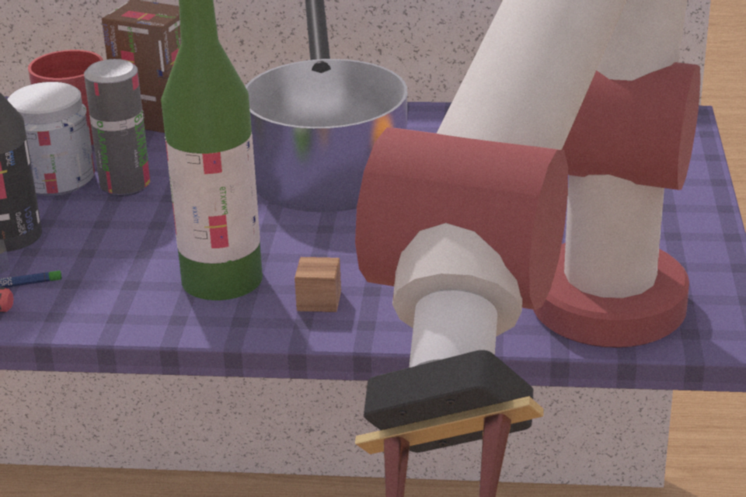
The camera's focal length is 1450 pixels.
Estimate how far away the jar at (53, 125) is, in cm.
150.1
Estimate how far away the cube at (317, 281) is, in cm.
131.6
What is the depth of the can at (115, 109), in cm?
148.2
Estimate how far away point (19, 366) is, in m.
1.29
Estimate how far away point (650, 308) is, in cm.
123.3
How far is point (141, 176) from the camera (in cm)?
150.1
